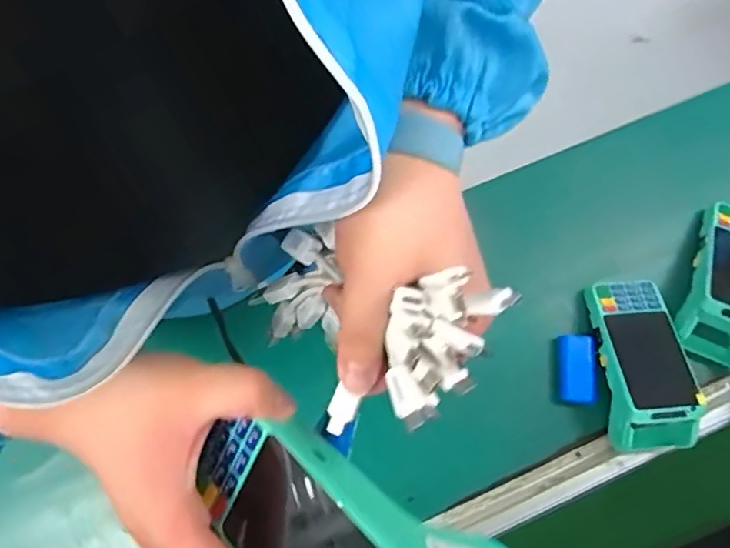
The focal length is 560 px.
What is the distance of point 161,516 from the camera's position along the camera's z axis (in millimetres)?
254

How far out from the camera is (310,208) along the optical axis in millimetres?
260

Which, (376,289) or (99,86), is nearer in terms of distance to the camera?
(376,289)

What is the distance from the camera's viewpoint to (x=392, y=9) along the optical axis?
0.756ft

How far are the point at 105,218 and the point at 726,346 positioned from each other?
2.005 feet

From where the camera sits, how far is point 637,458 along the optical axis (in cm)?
58.2

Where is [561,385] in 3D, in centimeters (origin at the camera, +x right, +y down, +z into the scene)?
(20.6, 11.7, 59.4)

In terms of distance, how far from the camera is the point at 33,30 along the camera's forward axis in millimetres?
305

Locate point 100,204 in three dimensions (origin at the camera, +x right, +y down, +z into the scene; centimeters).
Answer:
(-15.8, -4.2, 33.6)

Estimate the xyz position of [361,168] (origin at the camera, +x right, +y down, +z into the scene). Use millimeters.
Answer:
(-1, -46, 248)

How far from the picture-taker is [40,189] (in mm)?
322

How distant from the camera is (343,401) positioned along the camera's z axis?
26.0cm

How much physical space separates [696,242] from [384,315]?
1.721 ft

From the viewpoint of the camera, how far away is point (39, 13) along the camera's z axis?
30.4 cm

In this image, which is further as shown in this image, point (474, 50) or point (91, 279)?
point (91, 279)

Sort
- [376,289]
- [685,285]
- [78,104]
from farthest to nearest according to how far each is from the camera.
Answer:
1. [685,285]
2. [78,104]
3. [376,289]

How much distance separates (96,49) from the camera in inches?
12.52

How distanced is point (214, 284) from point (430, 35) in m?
0.20

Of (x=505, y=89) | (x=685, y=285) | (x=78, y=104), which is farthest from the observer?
(x=685, y=285)

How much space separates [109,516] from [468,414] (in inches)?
15.24

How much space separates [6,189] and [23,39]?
8.2 centimetres

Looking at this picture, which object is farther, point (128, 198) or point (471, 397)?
point (471, 397)

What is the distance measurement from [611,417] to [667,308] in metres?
0.13
